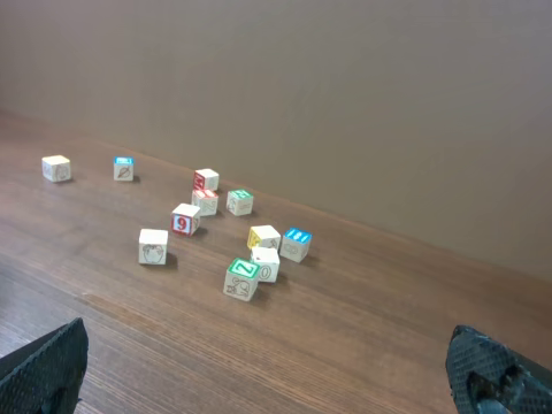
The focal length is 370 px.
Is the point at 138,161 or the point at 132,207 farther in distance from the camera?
the point at 138,161

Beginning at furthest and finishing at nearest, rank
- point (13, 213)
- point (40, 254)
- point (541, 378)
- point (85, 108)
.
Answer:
1. point (85, 108)
2. point (13, 213)
3. point (40, 254)
4. point (541, 378)

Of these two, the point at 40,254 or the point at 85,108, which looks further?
the point at 85,108

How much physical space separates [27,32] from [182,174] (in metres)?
0.448

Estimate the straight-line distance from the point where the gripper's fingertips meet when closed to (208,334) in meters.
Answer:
0.267

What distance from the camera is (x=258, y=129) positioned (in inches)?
25.27

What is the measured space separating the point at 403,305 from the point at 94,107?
0.681 metres

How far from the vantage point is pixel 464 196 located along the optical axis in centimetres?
56.6

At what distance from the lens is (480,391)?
0.082 meters

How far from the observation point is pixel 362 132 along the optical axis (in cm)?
58.4

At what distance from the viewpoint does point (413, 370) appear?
35.0 cm

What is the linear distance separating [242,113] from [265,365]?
0.440 meters

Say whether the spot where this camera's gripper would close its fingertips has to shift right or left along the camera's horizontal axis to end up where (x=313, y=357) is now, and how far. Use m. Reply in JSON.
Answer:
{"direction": "right", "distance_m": 0.036}

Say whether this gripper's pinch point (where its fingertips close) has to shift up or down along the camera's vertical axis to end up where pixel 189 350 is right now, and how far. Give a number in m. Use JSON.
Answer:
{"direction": "down", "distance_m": 0.089}

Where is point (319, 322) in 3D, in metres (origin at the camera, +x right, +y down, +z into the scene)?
(0.044, 0.119, 0.386)

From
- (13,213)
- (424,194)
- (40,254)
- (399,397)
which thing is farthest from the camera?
(424,194)

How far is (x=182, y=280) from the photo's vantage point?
15.98 inches

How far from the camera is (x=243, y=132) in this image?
0.654m

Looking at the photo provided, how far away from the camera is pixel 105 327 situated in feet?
1.067

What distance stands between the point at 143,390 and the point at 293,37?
0.509m

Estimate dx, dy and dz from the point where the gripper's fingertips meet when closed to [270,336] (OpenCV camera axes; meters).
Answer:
(-0.003, 0.088, 0.259)

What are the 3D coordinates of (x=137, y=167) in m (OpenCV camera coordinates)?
(-0.251, -0.072, 0.670)

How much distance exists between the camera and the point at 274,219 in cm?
58.2

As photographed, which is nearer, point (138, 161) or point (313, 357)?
point (313, 357)

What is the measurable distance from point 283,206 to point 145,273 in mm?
288

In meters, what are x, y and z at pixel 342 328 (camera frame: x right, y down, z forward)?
(0.068, 0.124, 0.384)

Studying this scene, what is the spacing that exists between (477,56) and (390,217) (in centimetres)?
26.2
